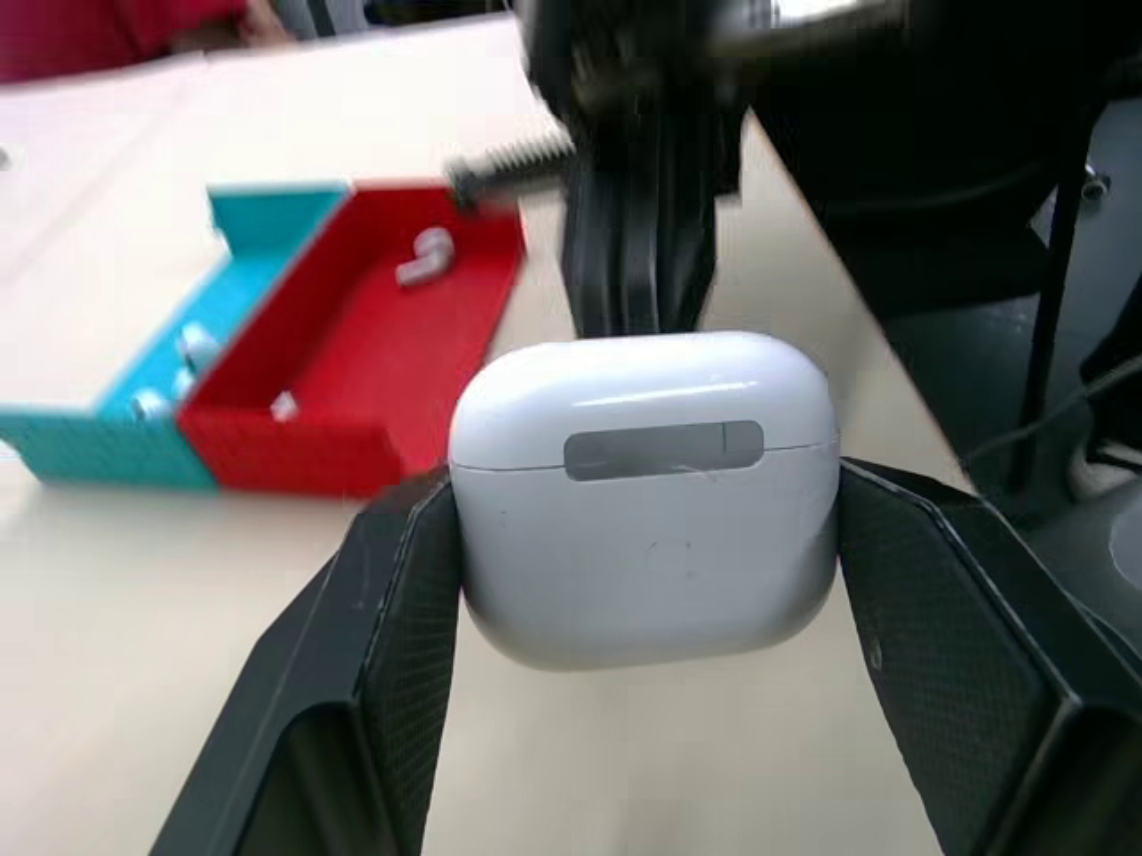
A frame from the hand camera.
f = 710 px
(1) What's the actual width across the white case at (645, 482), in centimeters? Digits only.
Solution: 4.8
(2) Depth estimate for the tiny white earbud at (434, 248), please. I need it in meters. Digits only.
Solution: 0.355
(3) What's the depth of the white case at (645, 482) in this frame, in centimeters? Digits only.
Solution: 8.7
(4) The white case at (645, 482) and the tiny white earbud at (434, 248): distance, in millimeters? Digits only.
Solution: 295
